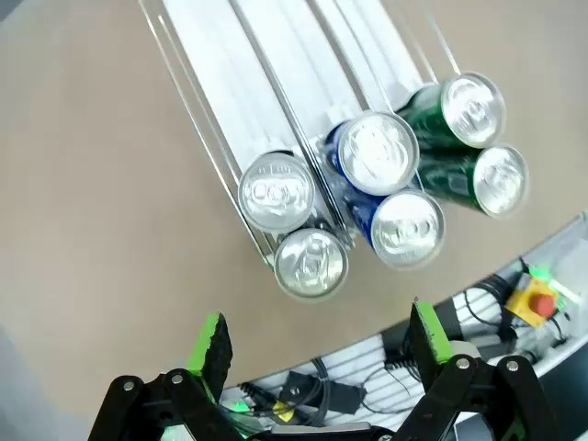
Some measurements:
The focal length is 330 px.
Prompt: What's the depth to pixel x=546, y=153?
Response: The camera is 13.2in from pixel x=546, y=153.

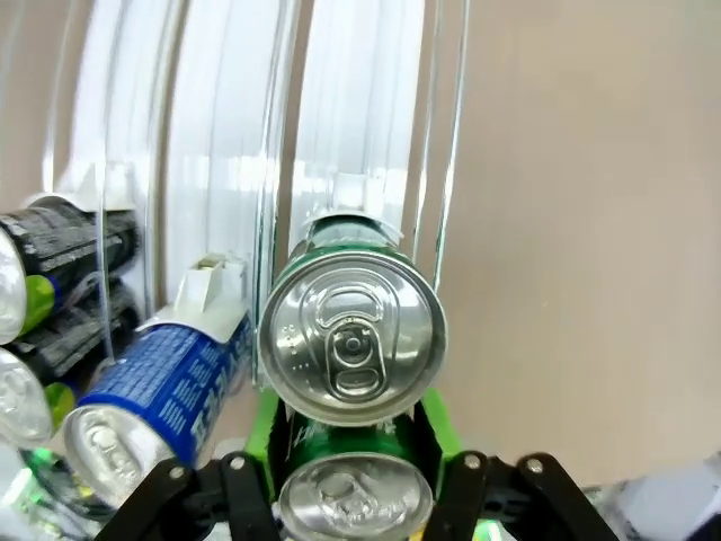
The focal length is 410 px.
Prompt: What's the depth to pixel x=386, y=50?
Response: The camera is 8.3in from pixel x=386, y=50.

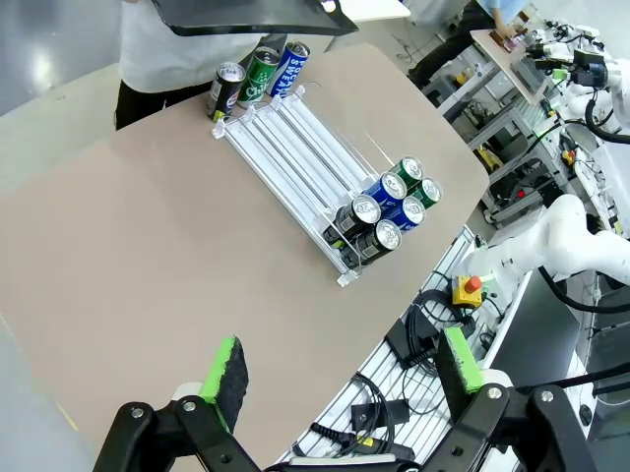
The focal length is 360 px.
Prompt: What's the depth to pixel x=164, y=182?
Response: The camera is 22.0in from pixel x=164, y=182.

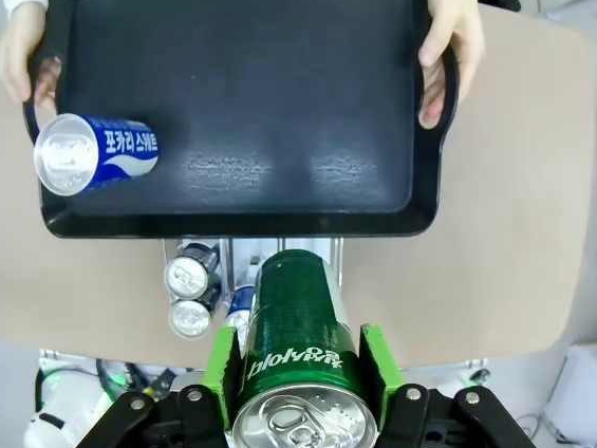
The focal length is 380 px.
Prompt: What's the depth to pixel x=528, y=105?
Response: The camera is 20.3in from pixel x=528, y=105.

